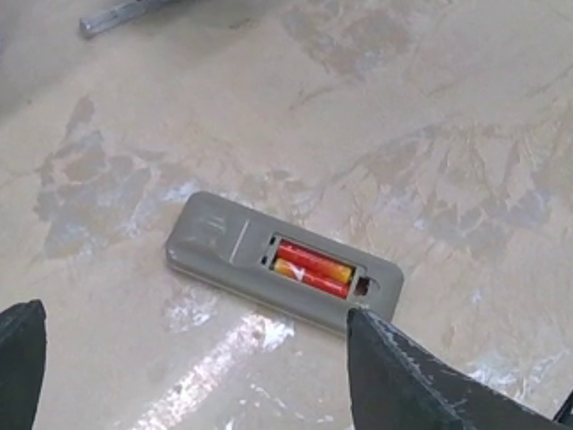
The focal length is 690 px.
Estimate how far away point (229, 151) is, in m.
0.44
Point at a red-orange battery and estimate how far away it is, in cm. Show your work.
Pixel: (313, 262)
Endpoints: (279, 248), (351, 277)
Apparent span = √((351 - 279)² + (277 - 248)²) = 78 px
Real span ≈ 4.3 cm
Distance from the camera = focal length · real span / apparent span = 690 · 4.3 / 78 = 38.0 cm
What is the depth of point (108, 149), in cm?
43.6
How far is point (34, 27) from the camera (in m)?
0.48
